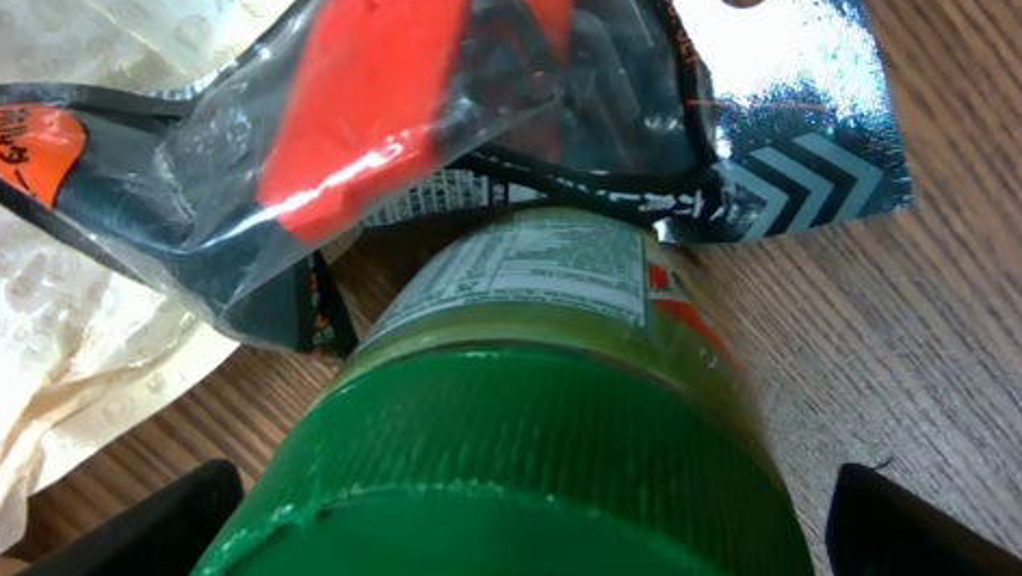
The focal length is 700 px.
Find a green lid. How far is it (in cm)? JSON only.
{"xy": [503, 490], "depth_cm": 5.7}
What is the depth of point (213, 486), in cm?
8.6
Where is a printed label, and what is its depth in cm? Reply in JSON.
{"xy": [27, 139], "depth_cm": 10.0}
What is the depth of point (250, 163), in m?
0.10
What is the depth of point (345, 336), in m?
0.13
